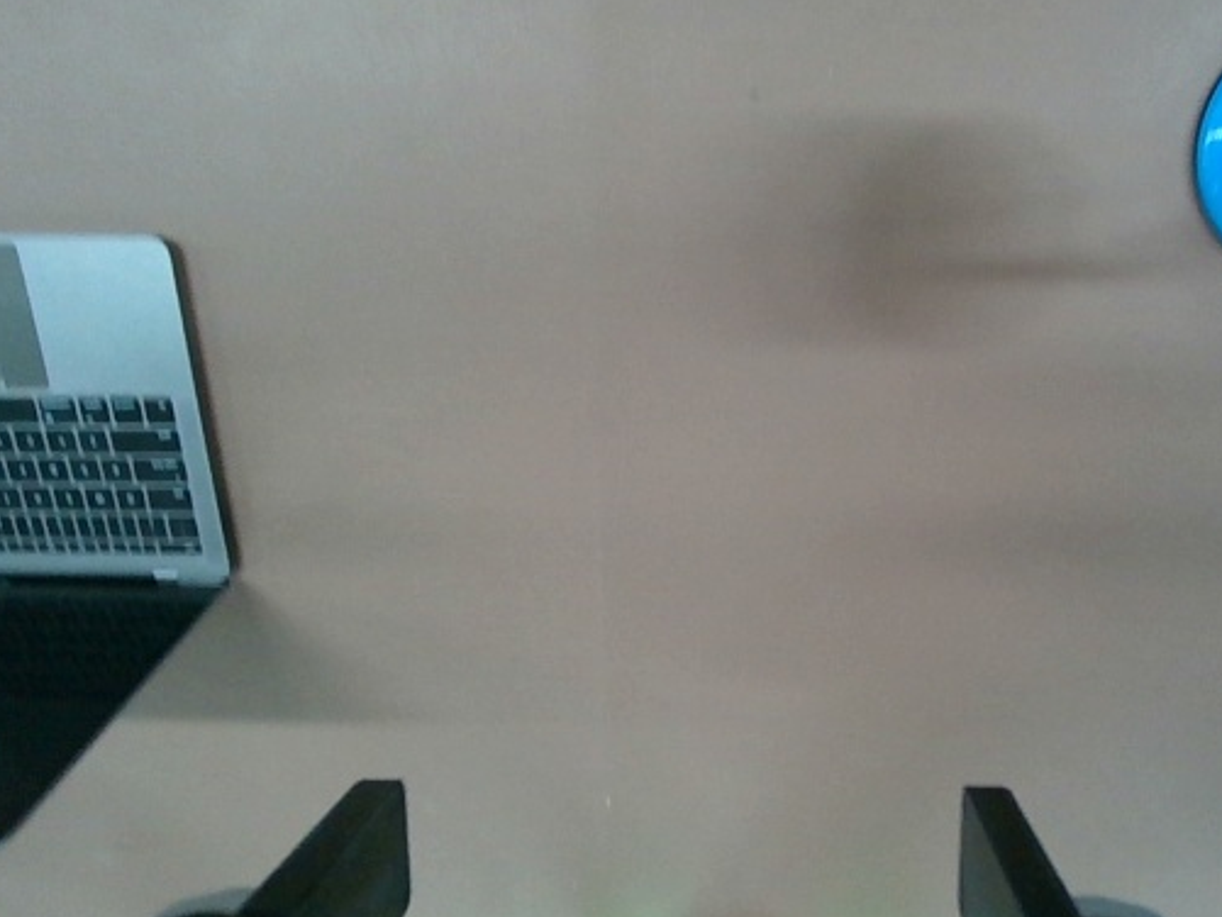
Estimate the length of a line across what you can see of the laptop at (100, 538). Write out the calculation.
Actual size ≈ 27.0 cm
Edge pixels: (100, 237), (100, 732)
Apparent size = 732 - 237 = 495 px
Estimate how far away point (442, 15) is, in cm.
49.3
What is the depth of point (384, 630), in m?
0.609
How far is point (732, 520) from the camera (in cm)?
58.4
